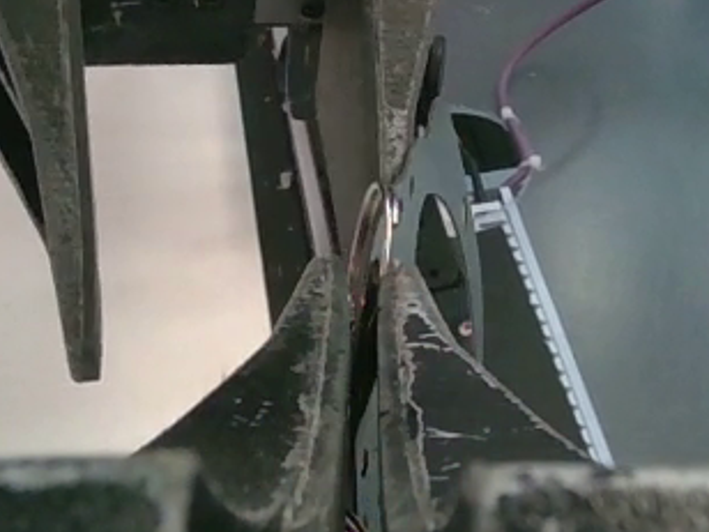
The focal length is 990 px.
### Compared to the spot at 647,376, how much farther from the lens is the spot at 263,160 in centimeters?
12.4

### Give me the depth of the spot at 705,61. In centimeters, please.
70.1

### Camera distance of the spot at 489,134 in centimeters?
66.2

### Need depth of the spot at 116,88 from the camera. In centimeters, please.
72.7

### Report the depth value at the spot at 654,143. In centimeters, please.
65.4

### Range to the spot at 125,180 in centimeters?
67.0

